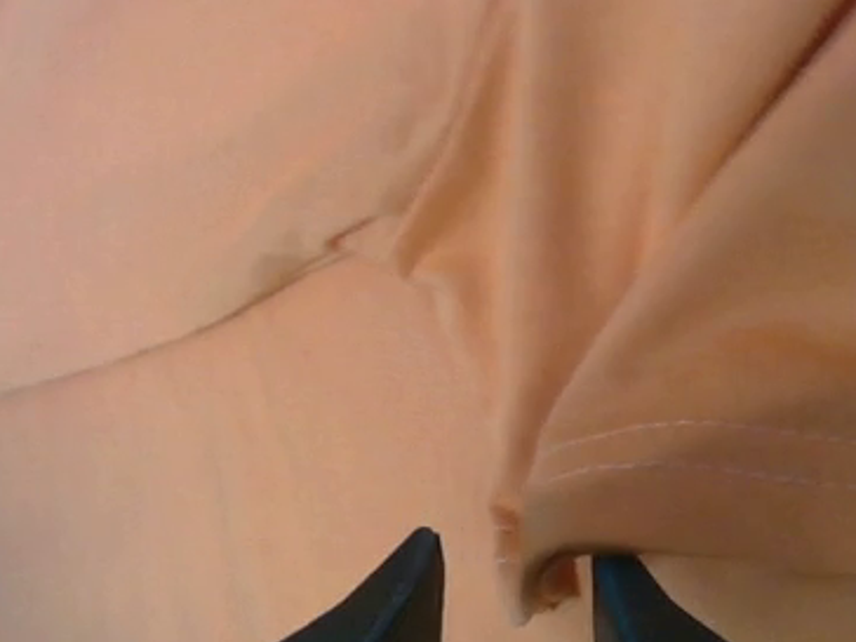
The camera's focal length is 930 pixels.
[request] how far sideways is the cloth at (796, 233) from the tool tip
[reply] 4.1 cm right
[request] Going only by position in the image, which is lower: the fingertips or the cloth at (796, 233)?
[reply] the fingertips
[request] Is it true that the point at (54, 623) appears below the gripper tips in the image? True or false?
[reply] true
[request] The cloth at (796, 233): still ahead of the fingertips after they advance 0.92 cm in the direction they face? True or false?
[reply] true
